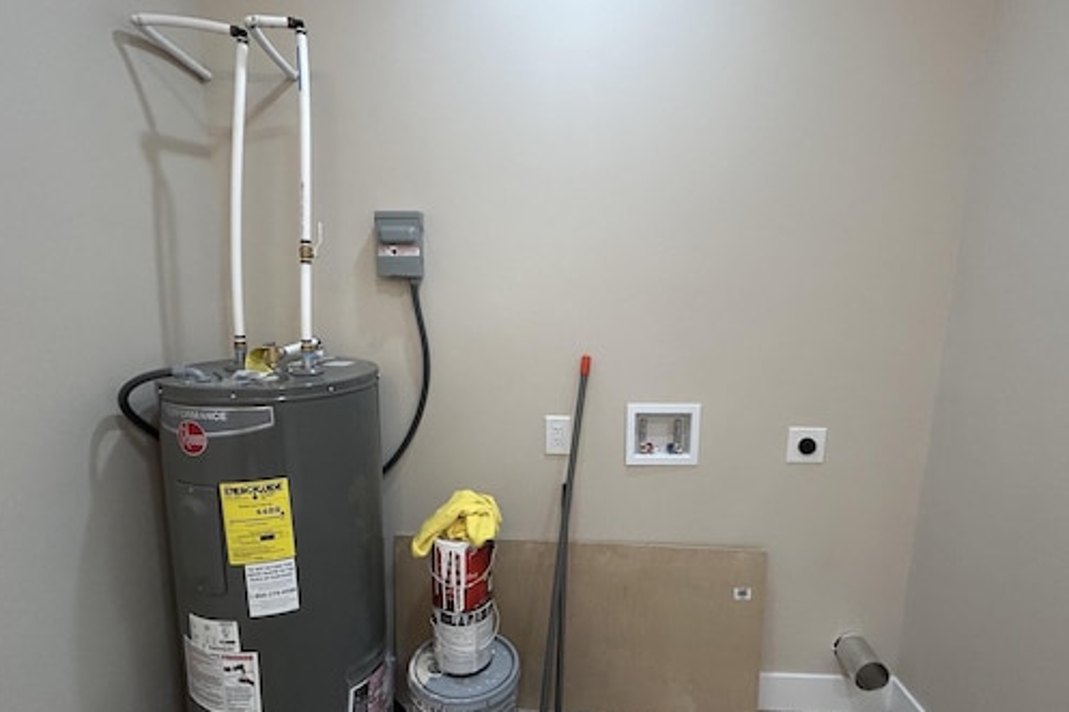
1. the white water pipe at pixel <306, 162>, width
0.02 m
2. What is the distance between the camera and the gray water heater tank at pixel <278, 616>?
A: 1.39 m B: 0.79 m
A
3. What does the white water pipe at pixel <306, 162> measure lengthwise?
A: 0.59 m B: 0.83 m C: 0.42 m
B
